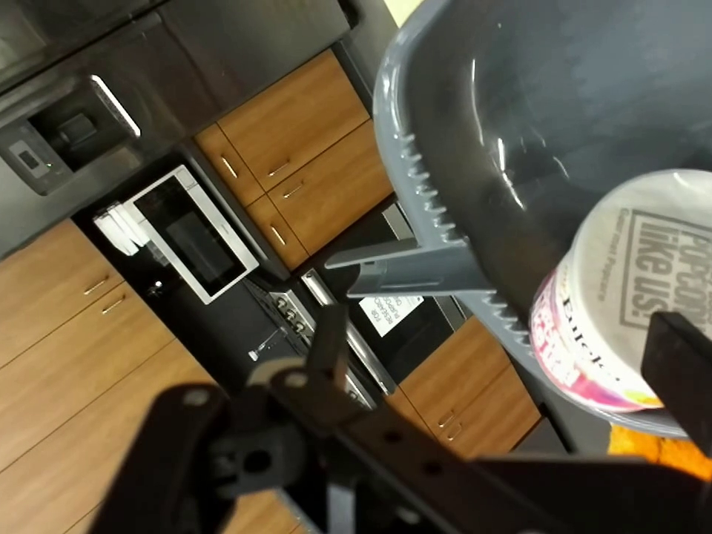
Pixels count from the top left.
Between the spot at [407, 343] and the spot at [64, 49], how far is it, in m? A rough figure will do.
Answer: ~1.56 meters.
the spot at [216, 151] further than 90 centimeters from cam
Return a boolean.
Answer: True
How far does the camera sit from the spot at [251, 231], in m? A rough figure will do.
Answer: ~2.03 meters.
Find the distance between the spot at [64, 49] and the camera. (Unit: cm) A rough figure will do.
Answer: ~163 centimeters.
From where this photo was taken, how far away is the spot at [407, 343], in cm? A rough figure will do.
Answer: ~229 centimeters.
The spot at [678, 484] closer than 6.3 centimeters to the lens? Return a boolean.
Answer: False
